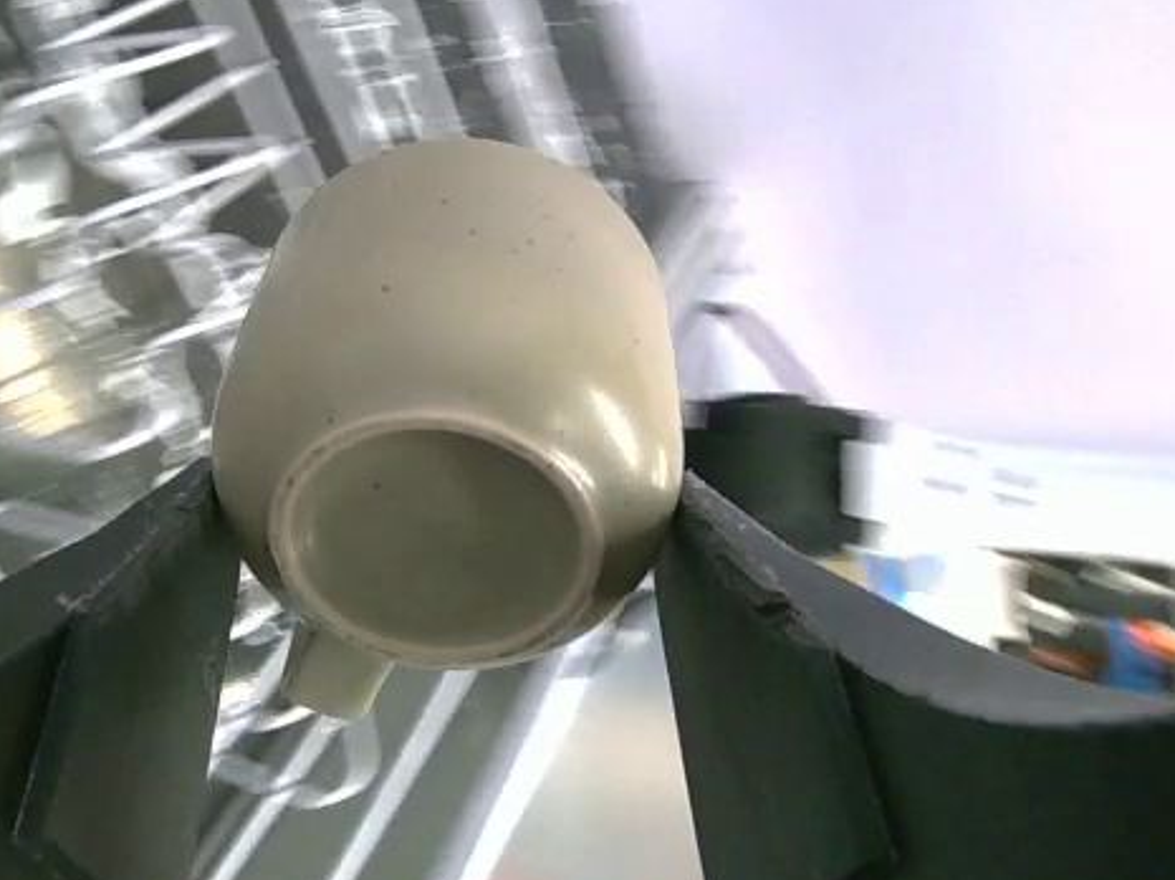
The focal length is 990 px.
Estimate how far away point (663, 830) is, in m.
0.628
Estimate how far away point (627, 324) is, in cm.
12.3
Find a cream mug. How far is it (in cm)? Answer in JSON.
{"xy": [448, 431], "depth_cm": 10.8}
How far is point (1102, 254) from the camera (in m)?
0.654
